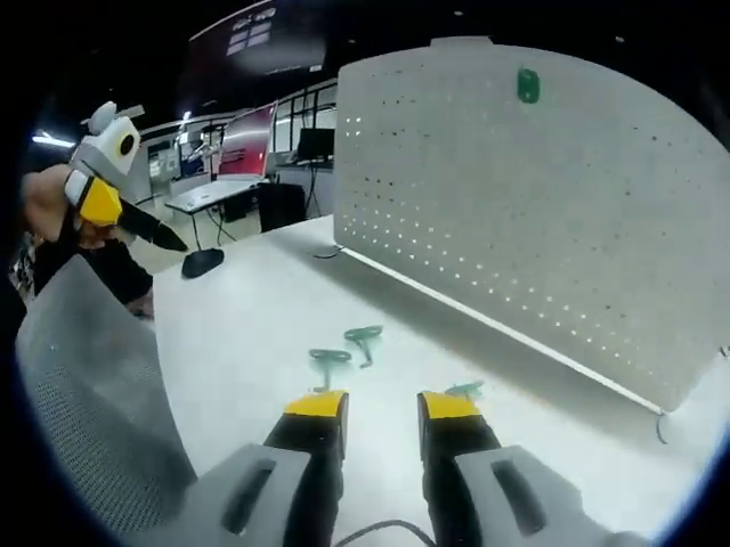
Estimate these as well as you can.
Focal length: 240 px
**Question:** How far into the scene is the plate at (548, 204), counting from the camera, in cm? Tell me briefly.
**Answer:** The plate at (548, 204) sits about 20.6 cm away.

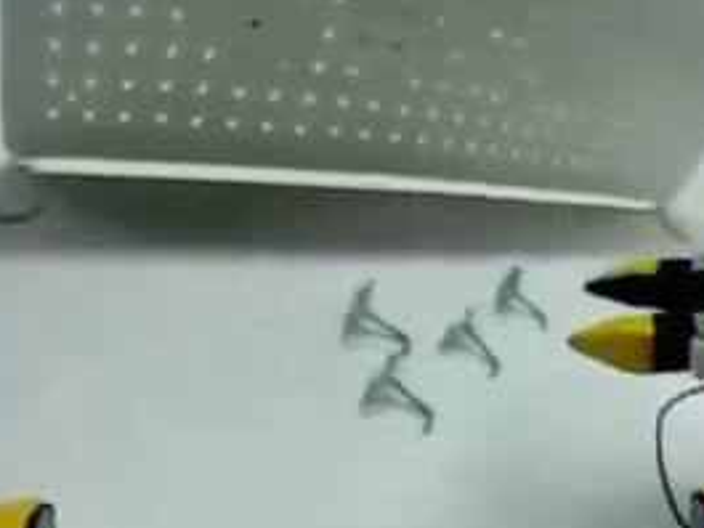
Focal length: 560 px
**Question:** How far into the scene is the white table at (147, 468), counting from the camera, in cm? Tell me briefly.
**Answer:** The white table at (147, 468) sits about 24.4 cm away.

